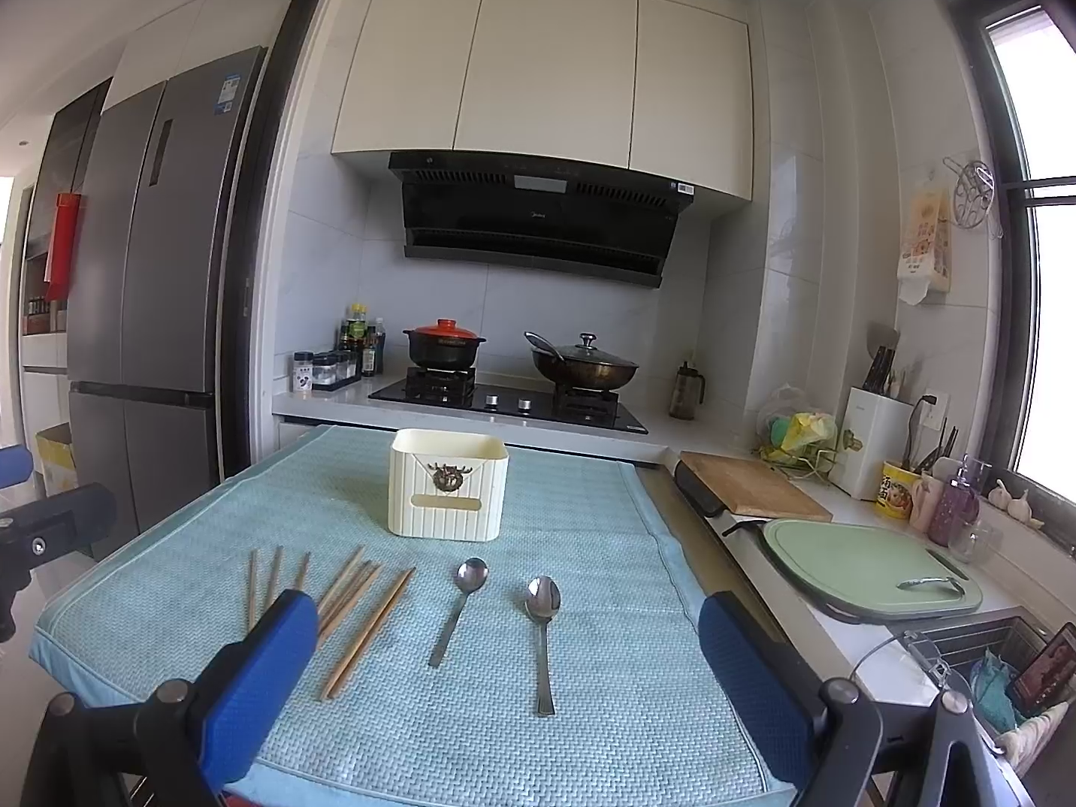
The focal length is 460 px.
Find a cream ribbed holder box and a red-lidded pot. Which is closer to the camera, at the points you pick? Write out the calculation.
Cream ribbed holder box: at (445, 476), depth ≈ 60.9 cm
Red-lidded pot: at (436, 347), depth ≈ 129.2 cm
Depths: 60.9 < 129.2
Answer: cream ribbed holder box
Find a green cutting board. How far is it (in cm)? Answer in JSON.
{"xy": [853, 567], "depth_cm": 48.4}
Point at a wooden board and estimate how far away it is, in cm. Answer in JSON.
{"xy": [745, 486], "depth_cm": 76.7}
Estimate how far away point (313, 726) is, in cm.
29.5
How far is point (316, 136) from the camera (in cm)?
98.8
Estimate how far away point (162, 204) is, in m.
0.918
